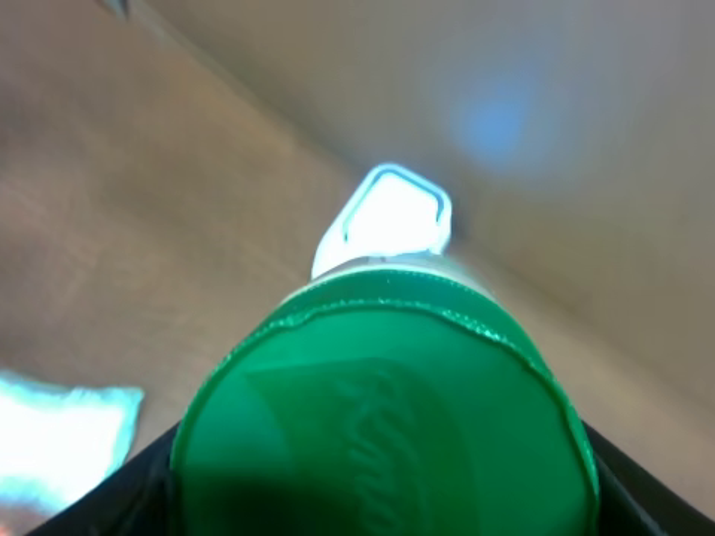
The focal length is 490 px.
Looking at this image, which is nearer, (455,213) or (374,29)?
(374,29)

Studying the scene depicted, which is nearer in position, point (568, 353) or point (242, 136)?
point (568, 353)

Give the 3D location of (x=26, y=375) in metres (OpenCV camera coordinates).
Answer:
(-0.276, 0.090, 0.426)

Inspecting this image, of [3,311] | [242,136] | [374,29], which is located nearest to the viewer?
[374,29]

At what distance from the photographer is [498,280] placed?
0.508 m

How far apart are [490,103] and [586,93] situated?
0.265ft

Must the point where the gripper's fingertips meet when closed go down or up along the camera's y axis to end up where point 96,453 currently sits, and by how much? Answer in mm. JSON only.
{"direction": "down", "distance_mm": 104}

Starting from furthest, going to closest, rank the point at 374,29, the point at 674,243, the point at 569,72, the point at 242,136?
the point at 242,136, the point at 374,29, the point at 674,243, the point at 569,72

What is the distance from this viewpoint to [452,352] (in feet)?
0.223

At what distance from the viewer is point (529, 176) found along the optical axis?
0.405 metres

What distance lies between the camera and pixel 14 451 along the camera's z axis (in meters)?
0.371

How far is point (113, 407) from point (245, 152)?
312 mm

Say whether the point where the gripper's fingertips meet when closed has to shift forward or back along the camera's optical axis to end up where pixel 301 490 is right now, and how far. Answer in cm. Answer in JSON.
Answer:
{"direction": "back", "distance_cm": 2.2}

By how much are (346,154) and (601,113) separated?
1.002ft

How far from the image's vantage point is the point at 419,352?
6.8 cm

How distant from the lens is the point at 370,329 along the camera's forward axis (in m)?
0.068

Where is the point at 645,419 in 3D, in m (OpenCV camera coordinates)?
(0.277, 0.146, 0.441)

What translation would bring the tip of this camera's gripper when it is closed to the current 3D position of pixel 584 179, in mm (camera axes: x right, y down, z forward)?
(173, -105, 275)

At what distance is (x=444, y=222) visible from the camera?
1.445ft

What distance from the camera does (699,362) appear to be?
1.328ft

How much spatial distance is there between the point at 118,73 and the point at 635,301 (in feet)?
2.138

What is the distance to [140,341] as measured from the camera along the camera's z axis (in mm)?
448

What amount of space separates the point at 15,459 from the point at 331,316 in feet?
1.340

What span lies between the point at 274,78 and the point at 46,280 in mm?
321

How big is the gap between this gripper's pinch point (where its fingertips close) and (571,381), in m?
0.420

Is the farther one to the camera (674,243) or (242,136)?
(242,136)

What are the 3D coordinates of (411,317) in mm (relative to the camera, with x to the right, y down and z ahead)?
(8, 7, 68)
